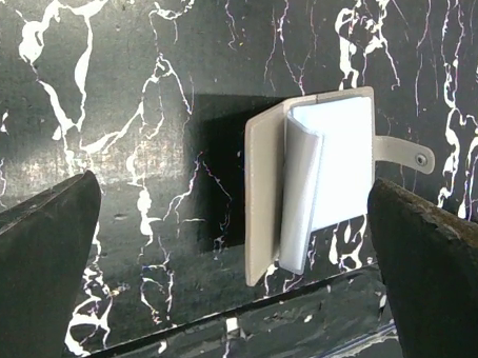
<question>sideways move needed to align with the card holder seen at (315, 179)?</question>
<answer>right 4.9 cm</answer>
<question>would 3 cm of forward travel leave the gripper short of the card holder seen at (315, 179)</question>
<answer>yes</answer>
